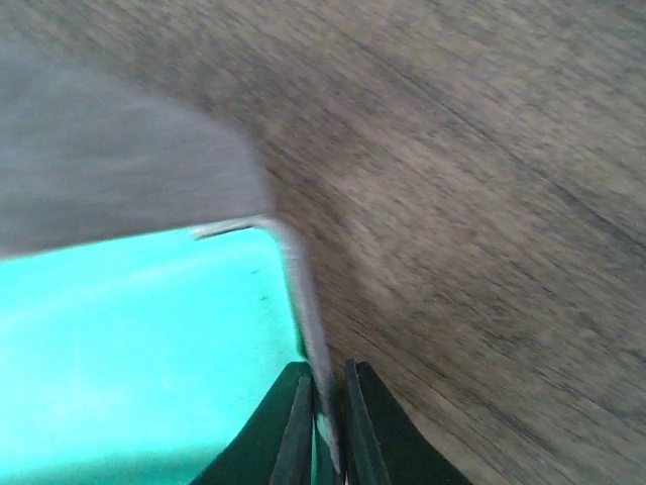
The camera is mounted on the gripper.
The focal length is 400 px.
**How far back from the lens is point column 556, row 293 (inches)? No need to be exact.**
about 4 in

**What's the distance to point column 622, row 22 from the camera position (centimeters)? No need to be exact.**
about 9 cm

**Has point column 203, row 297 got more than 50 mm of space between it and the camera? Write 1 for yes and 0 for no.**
1

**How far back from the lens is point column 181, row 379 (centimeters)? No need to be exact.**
about 10 cm

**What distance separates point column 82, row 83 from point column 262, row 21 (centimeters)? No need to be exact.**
about 6 cm

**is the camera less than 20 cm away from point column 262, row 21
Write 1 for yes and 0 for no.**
1

